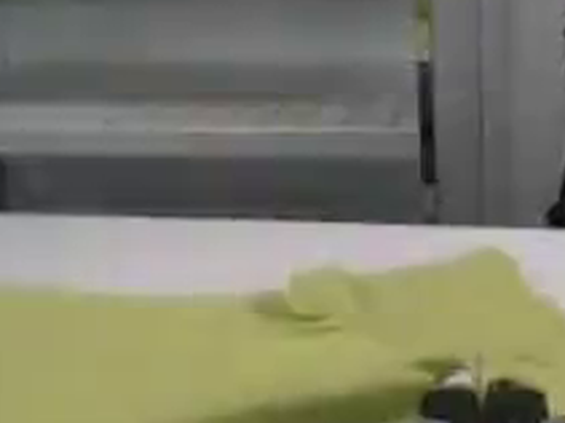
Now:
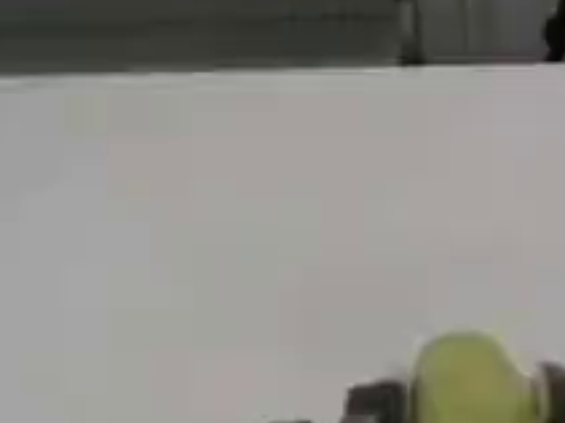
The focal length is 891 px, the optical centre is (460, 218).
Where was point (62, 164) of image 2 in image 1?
[223, 255]
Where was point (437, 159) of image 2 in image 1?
[425, 264]
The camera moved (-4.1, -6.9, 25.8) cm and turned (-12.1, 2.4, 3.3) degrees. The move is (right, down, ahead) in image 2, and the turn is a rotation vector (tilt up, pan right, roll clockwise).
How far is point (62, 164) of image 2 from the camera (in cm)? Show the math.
In image 1: (223, 255)
Lens distortion: small
Without the rotation = (223, 255) rotated by (12.1, -2.4, -3.3) degrees = (176, 80)
Disparity in x = 176 - 62 = 114 px
Pixels from centre = 176 - 460 = -284 px
Depth = (focal length * move right - pixels from centre * move ahead) / disparity = (891 * (-4.1) - (-284) * 25.8) / 114 = (-3653.1 - (-7327.2)) / 114 = 3674.1 / 114 = 32.2 cm
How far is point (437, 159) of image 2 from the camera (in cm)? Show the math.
In image 1: (425, 264)
Lens distortion: small
Without the rotation = (425, 264) rotated by (12.1, -2.4, -3.3) degrees = (384, 78)
Disparity in y = 78 - 159 = -81 px
Pixels from centre = 78 - 218 = -140 px
Depth = (focal length * move down - pixels from centre * move ahead) / disparity = (891 * (-6.9) - (-140) * 25.8) / (-81) = (-6147.9 - (-3612)) / (-81) = -2535.9 / (-81) = 31.3 cm
